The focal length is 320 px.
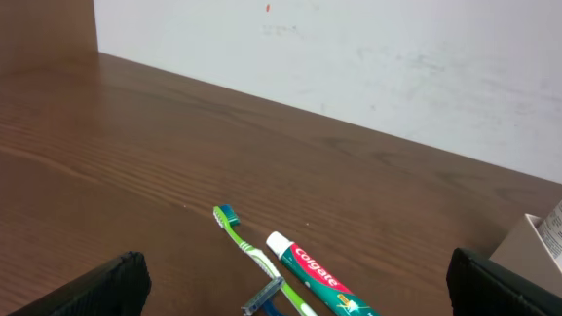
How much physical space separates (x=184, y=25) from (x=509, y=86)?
0.591 metres

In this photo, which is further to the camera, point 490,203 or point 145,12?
point 145,12

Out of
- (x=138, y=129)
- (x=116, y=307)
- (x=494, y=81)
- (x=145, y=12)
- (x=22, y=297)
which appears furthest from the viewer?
(x=145, y=12)

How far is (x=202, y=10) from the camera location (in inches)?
22.98

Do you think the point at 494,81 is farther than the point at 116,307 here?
Yes

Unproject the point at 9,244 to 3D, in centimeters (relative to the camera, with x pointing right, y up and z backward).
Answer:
(-23.0, -7.3, -27.4)

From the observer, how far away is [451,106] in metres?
0.553

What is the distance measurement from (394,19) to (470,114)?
0.711 feet

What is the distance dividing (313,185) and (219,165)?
126 millimetres

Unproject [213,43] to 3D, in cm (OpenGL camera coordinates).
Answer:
(-12.9, 22.1, -60.9)

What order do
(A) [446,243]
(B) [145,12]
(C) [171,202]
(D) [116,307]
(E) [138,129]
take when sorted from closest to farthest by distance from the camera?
(D) [116,307] → (C) [171,202] → (A) [446,243] → (E) [138,129] → (B) [145,12]

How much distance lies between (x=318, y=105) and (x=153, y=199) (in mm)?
372

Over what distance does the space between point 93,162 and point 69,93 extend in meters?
0.206

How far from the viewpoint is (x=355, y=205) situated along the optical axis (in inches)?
15.84

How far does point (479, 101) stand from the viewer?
1.758 feet

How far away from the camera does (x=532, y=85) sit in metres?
0.503

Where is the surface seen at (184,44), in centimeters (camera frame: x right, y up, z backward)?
(-18.9, 22.5, -62.4)

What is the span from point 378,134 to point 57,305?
587 millimetres

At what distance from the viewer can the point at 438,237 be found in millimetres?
379

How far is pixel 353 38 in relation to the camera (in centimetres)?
54.0

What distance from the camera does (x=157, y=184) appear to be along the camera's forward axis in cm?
37.0

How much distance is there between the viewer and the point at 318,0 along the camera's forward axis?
0.525m

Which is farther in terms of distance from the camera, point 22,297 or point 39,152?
point 39,152
